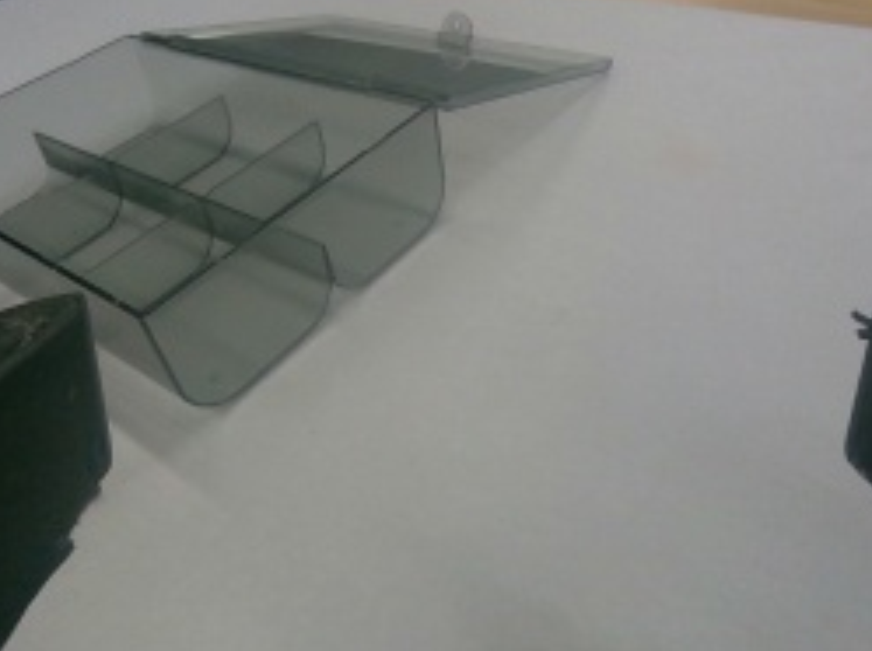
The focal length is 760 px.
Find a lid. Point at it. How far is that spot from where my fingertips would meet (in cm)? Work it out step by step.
Where the fingertips would meet: at (482, 366), depth ≈ 11.2 cm
Lid: at (446, 68), depth ≈ 37.0 cm
Forward = object depth − fingertip depth = 37.0 − 11.2 = 25.8 cm
Right of the fingertips ≈ 0.3 cm
Down from the fingertips ≈ -13.0 cm
Straight-line distance = √(forward² + right² + down²) = √(25.8² + 0.3² + (-13.0)²) = 28.9 cm
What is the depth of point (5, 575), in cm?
6.7
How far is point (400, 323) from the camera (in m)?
0.241
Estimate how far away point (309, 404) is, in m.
0.221
